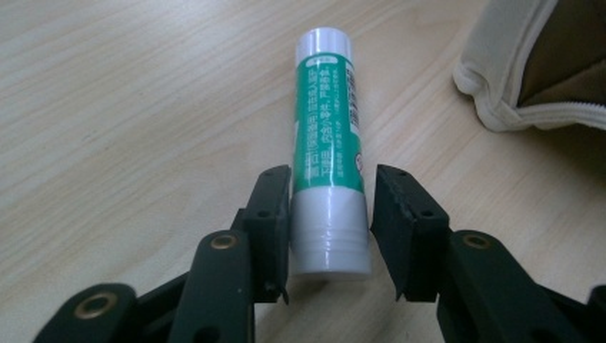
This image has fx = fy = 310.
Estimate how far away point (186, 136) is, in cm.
13.6
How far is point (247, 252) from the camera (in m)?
0.067
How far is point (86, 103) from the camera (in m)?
0.142
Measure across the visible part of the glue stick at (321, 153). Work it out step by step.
Physical span ≈ 2.1 cm
Opposite edges: (295, 155), (361, 152)
Span in pixels = √((361 - 295)² + (155 - 152)²) = 66 px
